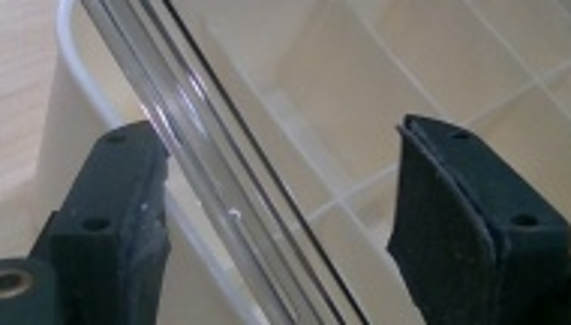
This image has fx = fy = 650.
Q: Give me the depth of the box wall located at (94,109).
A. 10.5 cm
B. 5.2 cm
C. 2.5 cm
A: A.
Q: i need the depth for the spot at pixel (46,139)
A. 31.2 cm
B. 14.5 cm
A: B.
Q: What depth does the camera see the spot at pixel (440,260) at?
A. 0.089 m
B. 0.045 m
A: A.
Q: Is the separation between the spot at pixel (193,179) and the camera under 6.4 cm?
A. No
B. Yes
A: A.
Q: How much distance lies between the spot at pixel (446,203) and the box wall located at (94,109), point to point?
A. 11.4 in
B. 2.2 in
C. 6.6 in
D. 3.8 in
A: B.
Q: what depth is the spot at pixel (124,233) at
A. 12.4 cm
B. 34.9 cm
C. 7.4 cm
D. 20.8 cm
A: C.
